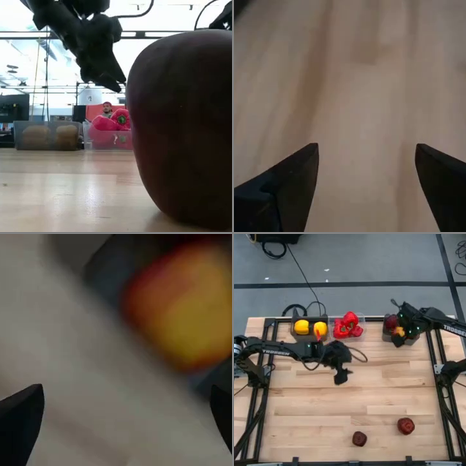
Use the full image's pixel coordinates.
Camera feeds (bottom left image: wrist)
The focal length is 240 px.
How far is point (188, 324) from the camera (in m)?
0.151
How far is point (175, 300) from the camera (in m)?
0.149
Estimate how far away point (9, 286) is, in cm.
23.1
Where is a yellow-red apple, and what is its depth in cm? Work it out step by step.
Pixel: (189, 303)
Edges: (156, 260), (231, 354)
Apparent size = √((231 - 156)² + (354 - 260)²) = 120 px
Actual size ≈ 8.1 cm
Distance = focal length · actual size / apparent size = 240 · 8.1 / 120 = 16.2 cm
